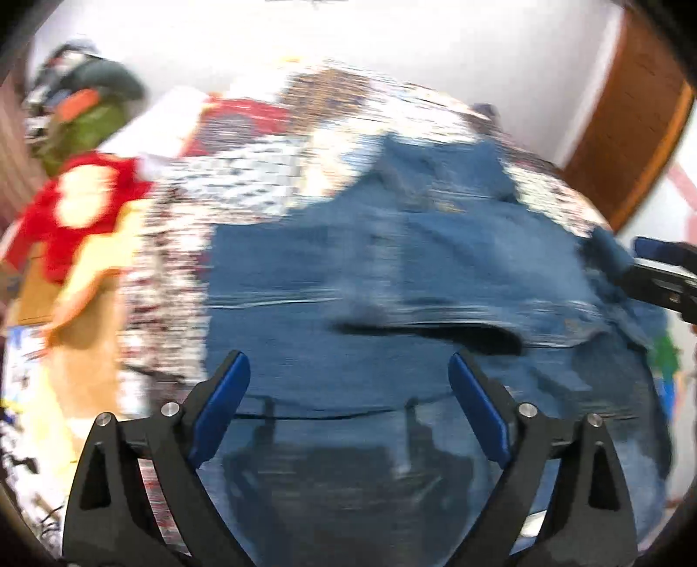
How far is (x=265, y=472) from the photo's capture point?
15.0 centimetres

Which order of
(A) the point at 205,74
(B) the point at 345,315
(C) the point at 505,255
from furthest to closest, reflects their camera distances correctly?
1. (A) the point at 205,74
2. (C) the point at 505,255
3. (B) the point at 345,315

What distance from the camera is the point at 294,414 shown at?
184 mm

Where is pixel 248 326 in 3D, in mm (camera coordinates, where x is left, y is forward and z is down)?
(89, 220, 40)

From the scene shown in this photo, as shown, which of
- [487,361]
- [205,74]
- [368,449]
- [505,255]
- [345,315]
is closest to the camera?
[368,449]

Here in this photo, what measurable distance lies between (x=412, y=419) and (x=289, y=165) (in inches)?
12.71

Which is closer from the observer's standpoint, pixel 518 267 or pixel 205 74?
pixel 518 267

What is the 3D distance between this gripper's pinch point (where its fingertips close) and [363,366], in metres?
0.076

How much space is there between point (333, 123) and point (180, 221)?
264 millimetres

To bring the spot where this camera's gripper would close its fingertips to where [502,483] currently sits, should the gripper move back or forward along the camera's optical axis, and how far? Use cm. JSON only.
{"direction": "back", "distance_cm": 8.7}

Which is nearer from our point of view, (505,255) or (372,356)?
(372,356)

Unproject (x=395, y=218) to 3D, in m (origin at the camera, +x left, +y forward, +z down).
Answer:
(-0.047, 0.268, -0.064)

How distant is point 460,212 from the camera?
0.899ft

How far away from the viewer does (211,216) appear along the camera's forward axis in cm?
27.9

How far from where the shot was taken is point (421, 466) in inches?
5.51

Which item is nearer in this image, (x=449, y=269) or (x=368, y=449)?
(x=368, y=449)

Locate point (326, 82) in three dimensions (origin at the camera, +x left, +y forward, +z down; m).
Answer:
(0.052, 0.476, -0.442)

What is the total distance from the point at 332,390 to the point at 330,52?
1462 millimetres

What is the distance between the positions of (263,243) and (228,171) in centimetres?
12.8

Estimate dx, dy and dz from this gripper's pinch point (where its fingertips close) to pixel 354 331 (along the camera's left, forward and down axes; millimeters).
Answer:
(-4, 85, 6)

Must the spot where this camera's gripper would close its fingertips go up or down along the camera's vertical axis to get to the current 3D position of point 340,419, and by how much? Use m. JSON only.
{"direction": "down", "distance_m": 0.067}

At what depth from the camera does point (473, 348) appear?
19.1 centimetres

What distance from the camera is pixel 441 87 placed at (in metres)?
1.187

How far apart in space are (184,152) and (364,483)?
0.498m

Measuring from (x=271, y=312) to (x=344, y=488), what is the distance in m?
0.156

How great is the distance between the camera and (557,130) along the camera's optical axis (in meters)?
1.358

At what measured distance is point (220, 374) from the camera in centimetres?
8.8
